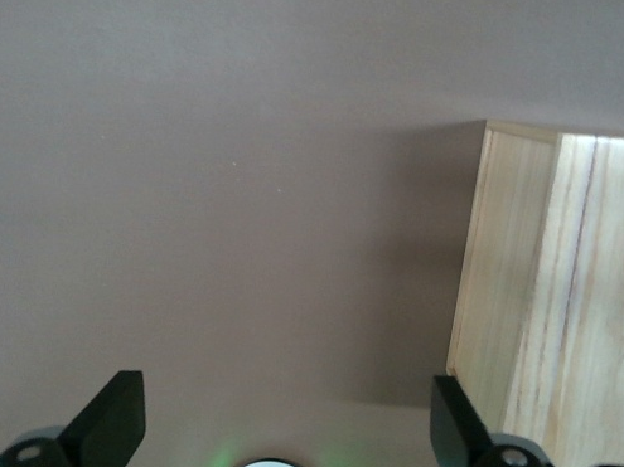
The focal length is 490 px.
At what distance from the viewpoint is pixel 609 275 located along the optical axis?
0.419 m

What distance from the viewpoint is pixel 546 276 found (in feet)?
1.383

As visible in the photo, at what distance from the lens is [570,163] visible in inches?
15.53

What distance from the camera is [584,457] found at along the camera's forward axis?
1.541 ft

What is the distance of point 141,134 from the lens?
0.616 meters

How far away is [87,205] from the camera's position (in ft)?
2.112

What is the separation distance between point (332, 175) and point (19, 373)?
53.6 cm

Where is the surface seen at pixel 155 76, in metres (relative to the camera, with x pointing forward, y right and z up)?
(0.596, -0.192, 0.194)

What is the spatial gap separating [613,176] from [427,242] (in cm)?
26.5

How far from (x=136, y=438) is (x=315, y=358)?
1.806 feet

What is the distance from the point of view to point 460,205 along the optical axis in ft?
2.034

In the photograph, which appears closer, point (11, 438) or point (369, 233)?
point (369, 233)

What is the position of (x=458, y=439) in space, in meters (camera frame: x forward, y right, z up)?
(0.121, 0.036, -0.051)

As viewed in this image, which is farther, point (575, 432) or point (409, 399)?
point (409, 399)

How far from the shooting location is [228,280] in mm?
662

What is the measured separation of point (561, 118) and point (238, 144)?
399 mm

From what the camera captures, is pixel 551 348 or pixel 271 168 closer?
pixel 551 348

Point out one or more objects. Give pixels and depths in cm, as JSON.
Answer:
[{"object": "wooden box", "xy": [591, 315], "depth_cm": 43.0}]
